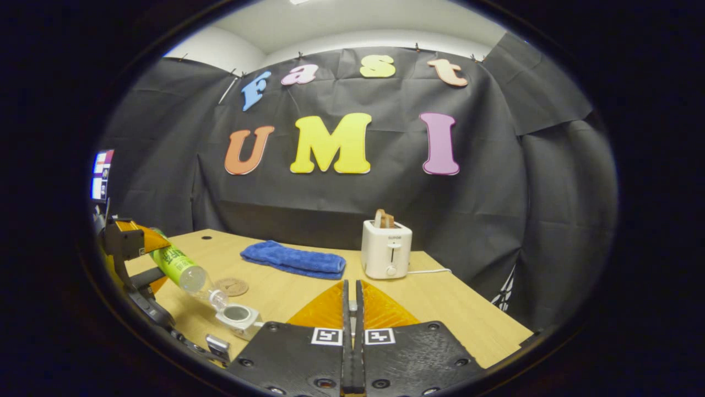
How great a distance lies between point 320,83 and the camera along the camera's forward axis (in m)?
0.742

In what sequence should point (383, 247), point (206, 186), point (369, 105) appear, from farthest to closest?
point (206, 186), point (369, 105), point (383, 247)

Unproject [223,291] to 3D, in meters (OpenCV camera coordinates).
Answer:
(-0.308, 0.240, 0.273)

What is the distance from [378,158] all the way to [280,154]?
0.451 m

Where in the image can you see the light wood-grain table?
(456,309)

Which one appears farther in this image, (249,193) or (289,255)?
(249,193)

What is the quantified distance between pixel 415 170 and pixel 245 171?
800 mm

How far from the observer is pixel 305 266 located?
18.68 inches

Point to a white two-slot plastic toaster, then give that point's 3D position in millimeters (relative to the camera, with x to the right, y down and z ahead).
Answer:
(386, 249), at (86, 144, 453)

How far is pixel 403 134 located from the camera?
0.657m

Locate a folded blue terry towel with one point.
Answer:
(293,259)

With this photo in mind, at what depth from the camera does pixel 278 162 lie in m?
0.746

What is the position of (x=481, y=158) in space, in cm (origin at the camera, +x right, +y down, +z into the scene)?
(52.0, -20.3, 56.0)

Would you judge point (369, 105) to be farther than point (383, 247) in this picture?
Yes

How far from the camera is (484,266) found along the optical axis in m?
0.546

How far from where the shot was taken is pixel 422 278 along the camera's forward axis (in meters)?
0.452

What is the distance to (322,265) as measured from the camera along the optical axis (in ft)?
1.575

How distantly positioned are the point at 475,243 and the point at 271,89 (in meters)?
1.434

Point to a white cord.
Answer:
(429, 271)

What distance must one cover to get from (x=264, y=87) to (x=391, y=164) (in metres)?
1.003

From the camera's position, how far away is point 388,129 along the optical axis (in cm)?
67.3
